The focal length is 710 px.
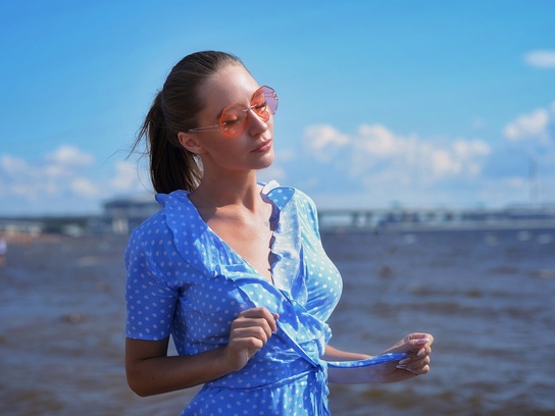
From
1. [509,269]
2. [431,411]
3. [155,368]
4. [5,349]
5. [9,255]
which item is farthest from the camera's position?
[9,255]

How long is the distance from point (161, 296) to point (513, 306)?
13.8m

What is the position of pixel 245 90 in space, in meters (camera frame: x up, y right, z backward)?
(0.30, -0.08, -1.80)

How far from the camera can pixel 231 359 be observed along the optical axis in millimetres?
1575

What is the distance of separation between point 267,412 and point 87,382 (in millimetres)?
6627

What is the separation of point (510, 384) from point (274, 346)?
666 centimetres

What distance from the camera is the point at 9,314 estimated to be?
13.4 m

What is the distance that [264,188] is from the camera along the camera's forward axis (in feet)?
6.60

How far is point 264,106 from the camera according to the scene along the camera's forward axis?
5.95ft

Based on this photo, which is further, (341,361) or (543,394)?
(543,394)

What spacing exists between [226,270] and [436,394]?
616 cm

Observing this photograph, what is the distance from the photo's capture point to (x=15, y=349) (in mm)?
9734

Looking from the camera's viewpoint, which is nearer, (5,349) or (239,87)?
(239,87)

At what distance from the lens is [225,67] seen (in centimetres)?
180

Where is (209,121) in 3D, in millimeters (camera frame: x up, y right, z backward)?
(217, -171, -1786)

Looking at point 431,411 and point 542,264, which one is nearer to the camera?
point 431,411

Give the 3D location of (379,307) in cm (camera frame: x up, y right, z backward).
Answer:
(-206, 211, -1479)

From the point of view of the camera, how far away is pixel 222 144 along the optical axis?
70.1 inches

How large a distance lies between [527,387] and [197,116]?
6.72m

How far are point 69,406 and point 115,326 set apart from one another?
503 cm

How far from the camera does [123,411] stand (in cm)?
675

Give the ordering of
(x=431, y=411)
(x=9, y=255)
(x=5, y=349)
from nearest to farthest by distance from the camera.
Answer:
(x=431, y=411)
(x=5, y=349)
(x=9, y=255)

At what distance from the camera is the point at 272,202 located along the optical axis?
1.96 m
